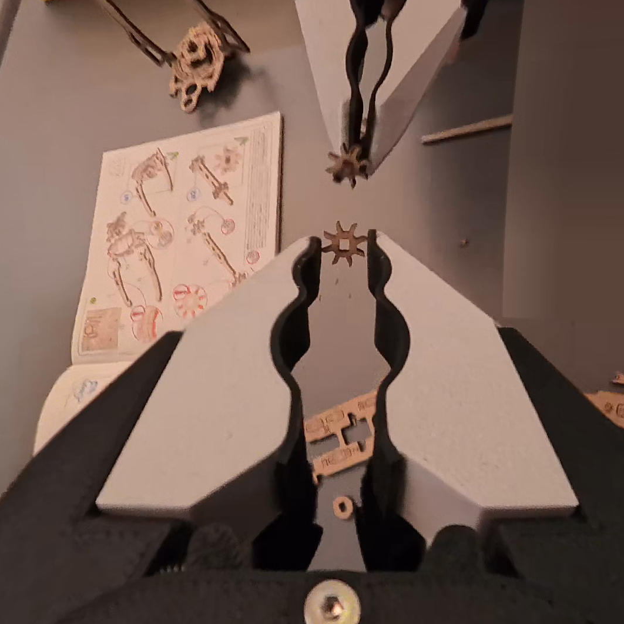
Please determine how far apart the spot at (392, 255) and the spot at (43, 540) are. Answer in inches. 3.4 in.
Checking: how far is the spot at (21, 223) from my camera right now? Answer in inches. 14.5 in.
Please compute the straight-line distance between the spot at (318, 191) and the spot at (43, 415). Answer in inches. 8.2 in.
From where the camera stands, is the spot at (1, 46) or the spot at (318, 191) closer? The spot at (318, 191).
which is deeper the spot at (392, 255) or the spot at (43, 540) The spot at (392, 255).
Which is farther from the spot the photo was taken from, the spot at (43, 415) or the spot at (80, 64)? The spot at (80, 64).
